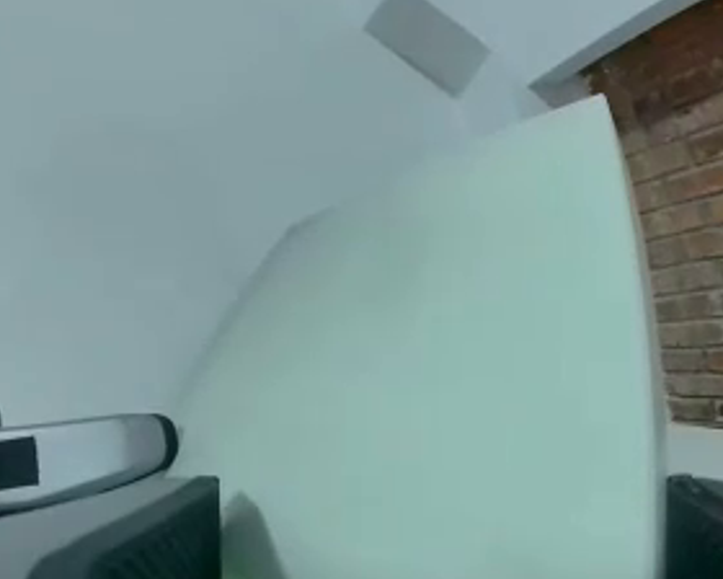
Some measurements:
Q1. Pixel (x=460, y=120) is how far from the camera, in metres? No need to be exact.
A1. 0.81

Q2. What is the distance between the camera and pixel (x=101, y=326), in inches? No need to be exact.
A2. 21

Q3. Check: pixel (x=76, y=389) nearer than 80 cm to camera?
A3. Yep

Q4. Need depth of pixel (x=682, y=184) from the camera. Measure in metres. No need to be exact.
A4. 0.60

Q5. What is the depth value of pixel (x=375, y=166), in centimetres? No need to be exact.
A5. 73

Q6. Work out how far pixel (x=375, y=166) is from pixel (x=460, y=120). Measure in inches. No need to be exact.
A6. 10

